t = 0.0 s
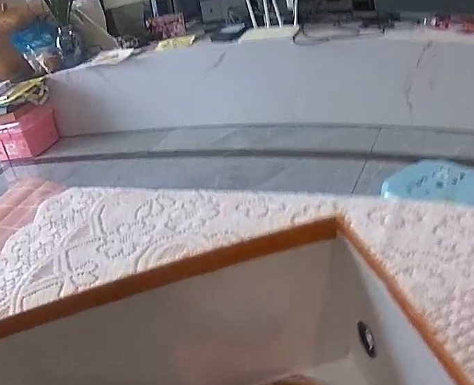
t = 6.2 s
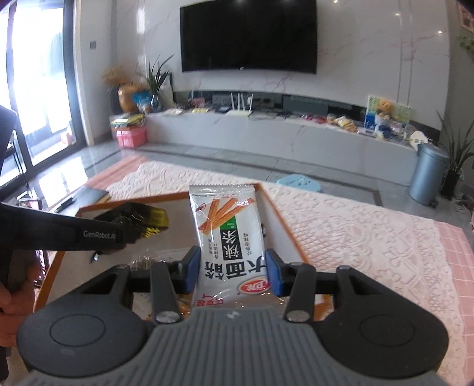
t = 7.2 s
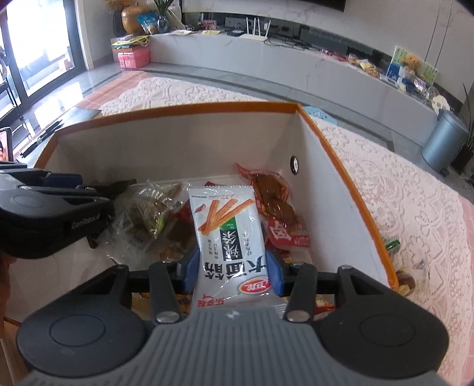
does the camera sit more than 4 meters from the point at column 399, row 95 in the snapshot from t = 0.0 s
No
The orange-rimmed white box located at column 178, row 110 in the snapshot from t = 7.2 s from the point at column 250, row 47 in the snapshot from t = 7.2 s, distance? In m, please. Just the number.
1.48
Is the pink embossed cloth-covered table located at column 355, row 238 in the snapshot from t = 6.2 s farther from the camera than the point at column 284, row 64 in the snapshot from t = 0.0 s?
No
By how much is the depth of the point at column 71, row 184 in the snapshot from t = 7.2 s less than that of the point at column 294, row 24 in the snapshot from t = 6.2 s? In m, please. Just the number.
1.04
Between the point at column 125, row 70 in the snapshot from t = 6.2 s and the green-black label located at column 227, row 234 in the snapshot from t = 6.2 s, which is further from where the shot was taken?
point at column 125, row 70 in the snapshot from t = 6.2 s
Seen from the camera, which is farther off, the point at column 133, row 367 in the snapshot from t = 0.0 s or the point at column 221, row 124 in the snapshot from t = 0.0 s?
point at column 221, row 124 in the snapshot from t = 0.0 s
